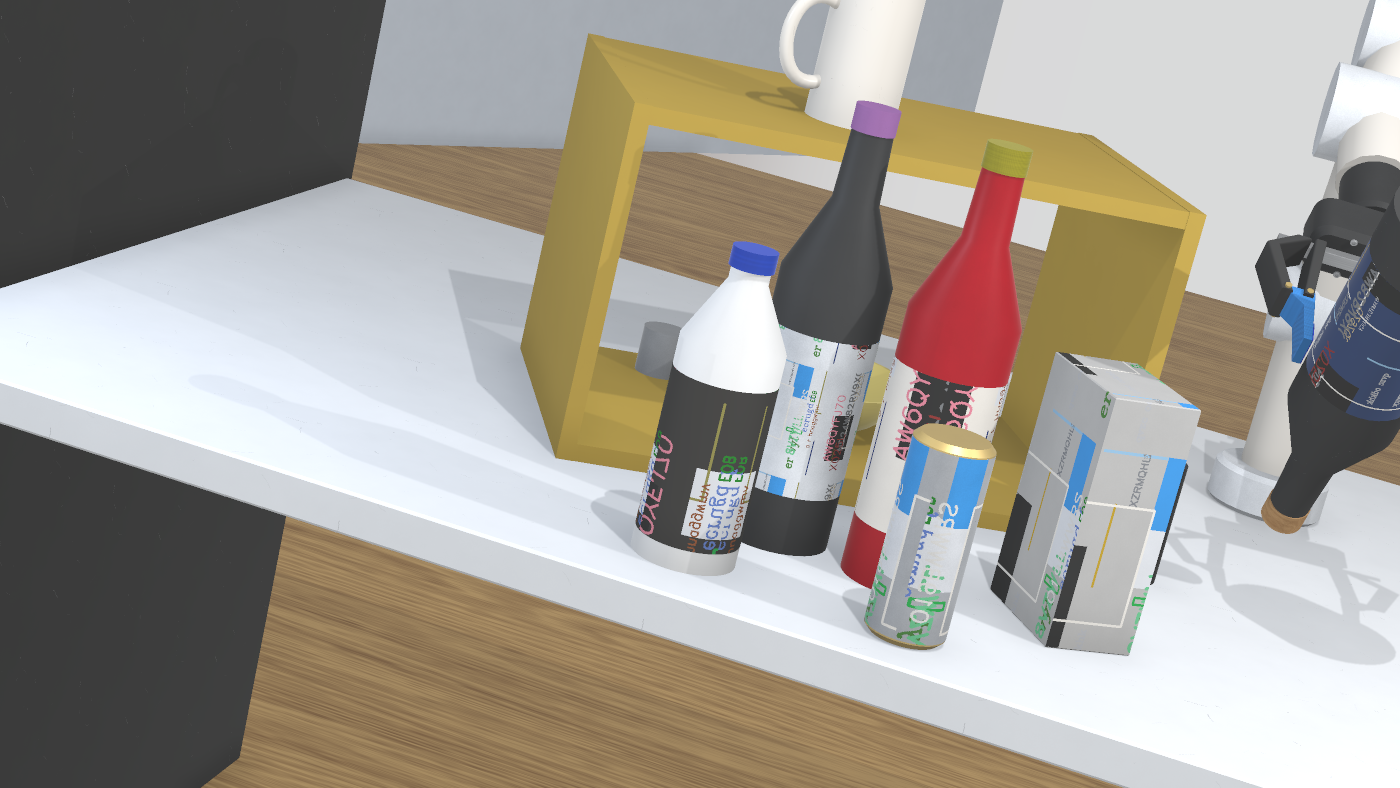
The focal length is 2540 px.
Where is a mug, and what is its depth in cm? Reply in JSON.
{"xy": [854, 55], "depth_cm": 179.6}
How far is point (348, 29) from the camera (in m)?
2.358
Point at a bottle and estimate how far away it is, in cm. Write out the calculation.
Position in the image: (947, 350)
Opposite edges: (895, 353), (1007, 382)
Size in pixels = √((1007 - 895)² + (382 - 353)²) = 116 px
True size ≈ 7.4 cm
Depth = focal length × true size / size in pixels = 2540 × 7.4 / 116 = 162.0 cm
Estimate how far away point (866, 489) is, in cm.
167.1
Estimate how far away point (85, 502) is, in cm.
211.0
